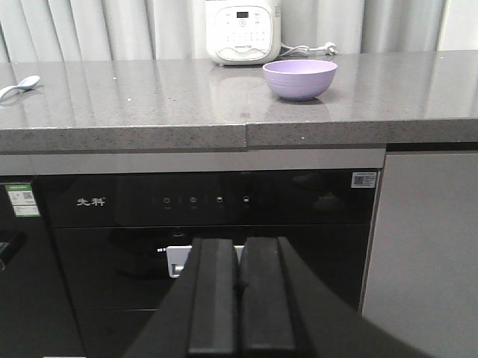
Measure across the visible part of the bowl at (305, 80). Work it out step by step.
Real size: about 11.6 cm
Opposite edges: (266, 80), (331, 80)
Size in pixels = 331 - 266 = 65 px
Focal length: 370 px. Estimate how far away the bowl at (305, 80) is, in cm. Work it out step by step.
Depth = focal length * real size / size in pixels = 370 * 11.6 / 65 = 66.0 cm
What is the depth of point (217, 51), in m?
0.98
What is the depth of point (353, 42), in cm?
113.4
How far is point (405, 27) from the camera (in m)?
1.15
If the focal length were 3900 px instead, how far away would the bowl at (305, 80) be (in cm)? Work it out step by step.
Depth = focal length * real size / size in pixels = 3900 * 11.6 / 65 = 696.0 cm
